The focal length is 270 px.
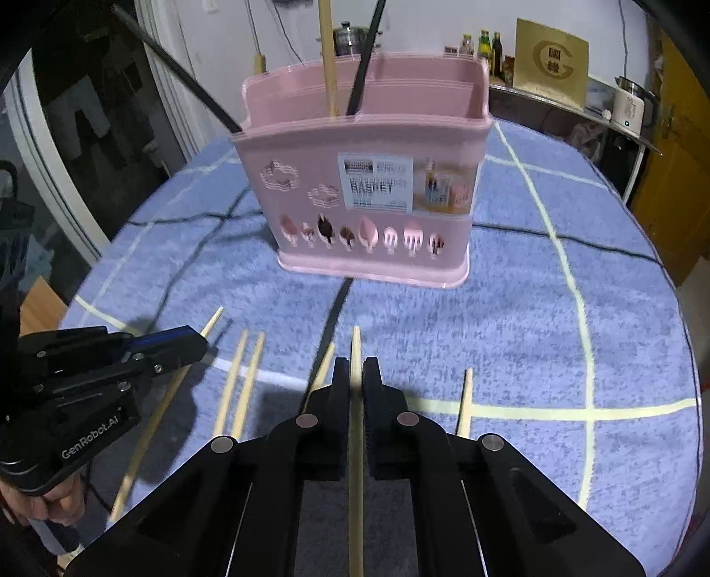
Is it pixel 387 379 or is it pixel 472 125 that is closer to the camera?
pixel 472 125

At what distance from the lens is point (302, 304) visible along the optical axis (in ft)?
0.597

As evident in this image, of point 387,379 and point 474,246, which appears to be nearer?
point 387,379

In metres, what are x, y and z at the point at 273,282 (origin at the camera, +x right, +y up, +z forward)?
(-0.060, 0.012, 0.198)

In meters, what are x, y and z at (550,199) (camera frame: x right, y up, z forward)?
(0.214, 0.107, 0.224)

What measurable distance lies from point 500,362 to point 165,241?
0.352m

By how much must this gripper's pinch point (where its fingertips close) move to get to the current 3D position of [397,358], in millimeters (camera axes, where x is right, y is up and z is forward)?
(24, 3, 20)

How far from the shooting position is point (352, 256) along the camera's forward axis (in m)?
0.185

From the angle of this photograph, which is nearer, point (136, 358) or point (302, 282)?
point (136, 358)

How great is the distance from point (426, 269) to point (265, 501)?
159mm

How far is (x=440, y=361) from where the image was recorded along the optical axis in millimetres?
144

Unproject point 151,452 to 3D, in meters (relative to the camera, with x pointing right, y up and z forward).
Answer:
(-0.137, -0.105, 0.125)

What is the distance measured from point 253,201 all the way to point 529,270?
0.280 m

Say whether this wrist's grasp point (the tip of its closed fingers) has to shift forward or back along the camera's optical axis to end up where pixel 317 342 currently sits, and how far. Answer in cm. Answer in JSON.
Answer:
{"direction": "forward", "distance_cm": 3.4}

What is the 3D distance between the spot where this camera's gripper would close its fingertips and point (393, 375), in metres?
0.026

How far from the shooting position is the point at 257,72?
87.9 cm

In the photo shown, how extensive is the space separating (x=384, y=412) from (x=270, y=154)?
0.457ft

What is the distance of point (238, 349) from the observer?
6.58 inches

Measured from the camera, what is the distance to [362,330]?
6.42 inches

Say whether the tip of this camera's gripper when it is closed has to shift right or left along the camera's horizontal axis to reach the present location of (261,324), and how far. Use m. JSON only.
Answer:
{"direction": "left", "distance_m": 0.063}

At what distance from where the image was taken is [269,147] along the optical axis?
0.128 m

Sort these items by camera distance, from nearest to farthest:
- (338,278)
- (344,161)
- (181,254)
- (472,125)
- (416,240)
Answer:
(472,125) < (344,161) < (416,240) < (338,278) < (181,254)

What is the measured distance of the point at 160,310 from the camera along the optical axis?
0.657 feet

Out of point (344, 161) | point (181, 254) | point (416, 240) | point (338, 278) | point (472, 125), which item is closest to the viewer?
point (472, 125)

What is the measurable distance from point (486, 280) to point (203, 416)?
0.207m

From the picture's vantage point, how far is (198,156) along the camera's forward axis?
464mm

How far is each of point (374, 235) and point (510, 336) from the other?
10.4cm
